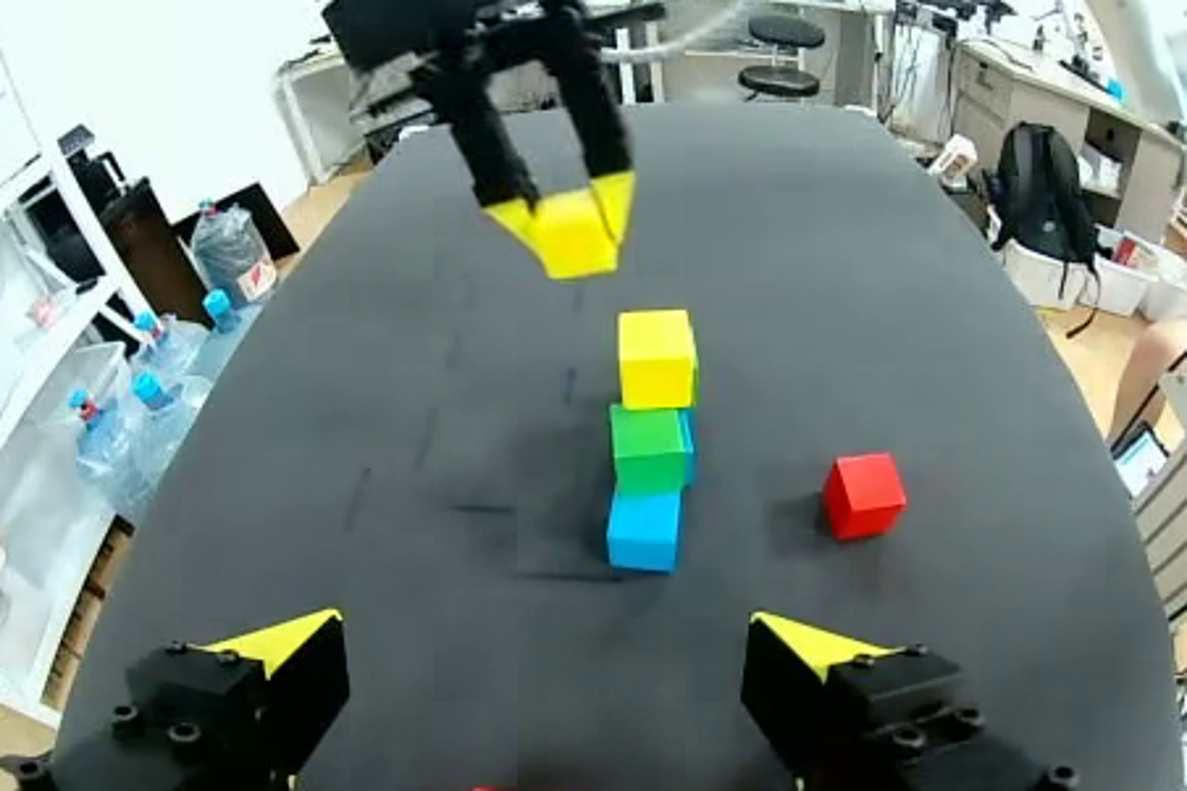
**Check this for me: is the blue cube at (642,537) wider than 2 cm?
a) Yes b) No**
a) Yes

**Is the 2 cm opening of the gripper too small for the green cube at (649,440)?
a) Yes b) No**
a) Yes

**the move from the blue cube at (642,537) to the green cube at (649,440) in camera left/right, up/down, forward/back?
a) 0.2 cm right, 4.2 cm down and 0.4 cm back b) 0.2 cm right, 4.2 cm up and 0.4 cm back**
b) 0.2 cm right, 4.2 cm up and 0.4 cm back

